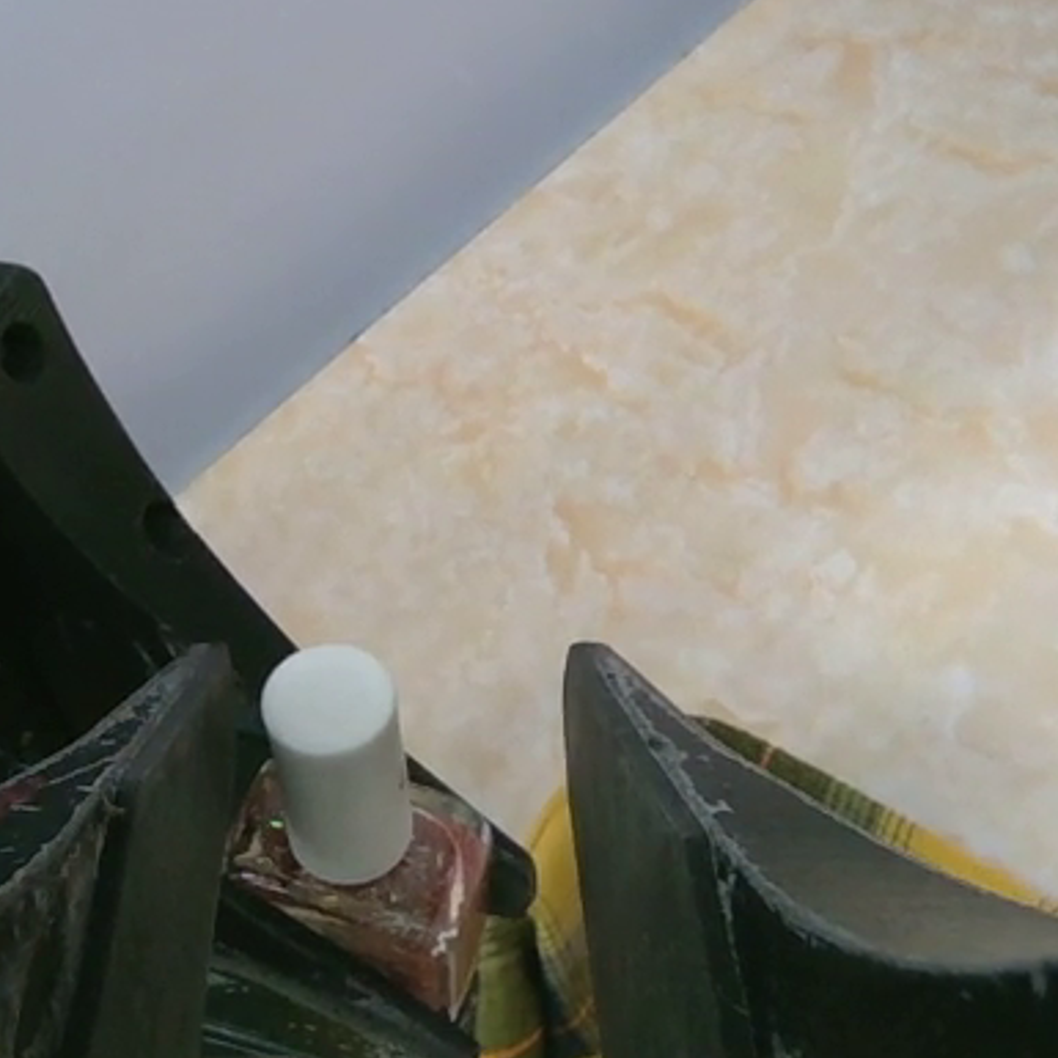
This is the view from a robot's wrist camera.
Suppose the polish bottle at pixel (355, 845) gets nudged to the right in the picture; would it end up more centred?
Yes.
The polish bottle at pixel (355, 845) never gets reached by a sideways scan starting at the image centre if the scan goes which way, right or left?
Right.
